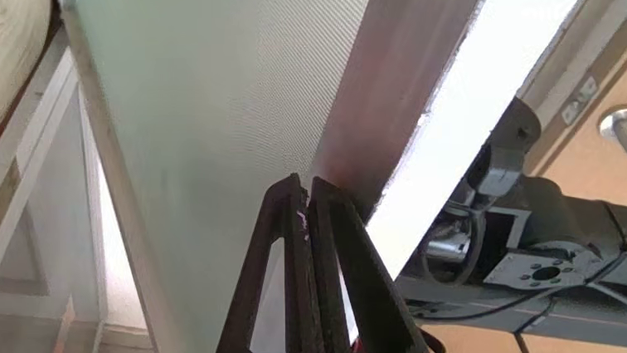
Input: Distance of the surface at (101, 345) from the lens?
Output: 112.9 cm
Input: Distance of the surface at (12, 130) from the lens?
Output: 56.3 cm
Input: Distance of the surface at (110, 290) from the lens?
Output: 107.3 cm
Input: Distance of the surface at (134, 321) from the lens?
Output: 115.7 cm
Input: Distance of the surface at (60, 176) from the lens?
Output: 69.2 cm
Input: Distance of the surface at (64, 165) from the lens?
Output: 70.3 cm
